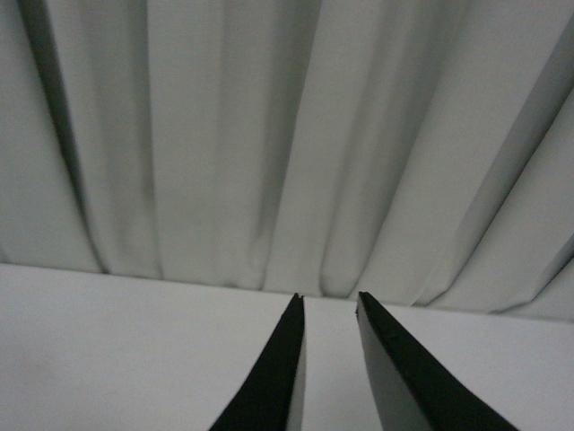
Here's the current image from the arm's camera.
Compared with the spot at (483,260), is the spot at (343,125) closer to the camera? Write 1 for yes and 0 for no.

1

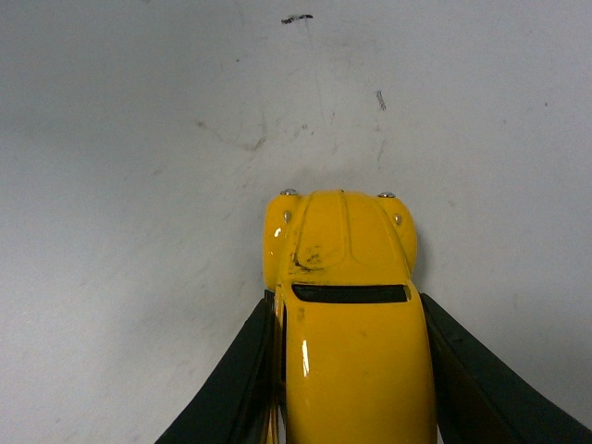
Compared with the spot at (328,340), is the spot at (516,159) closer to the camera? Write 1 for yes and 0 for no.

0

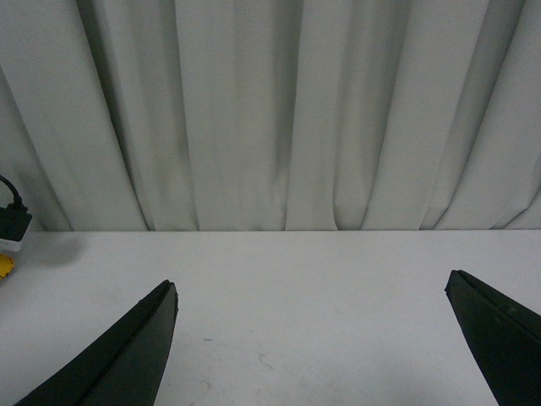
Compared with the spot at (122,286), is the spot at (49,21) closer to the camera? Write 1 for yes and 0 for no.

1

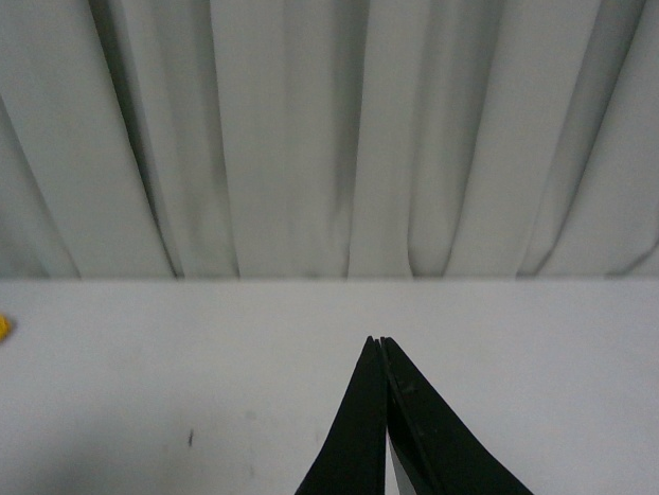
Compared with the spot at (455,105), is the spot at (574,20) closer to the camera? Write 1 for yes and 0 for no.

1

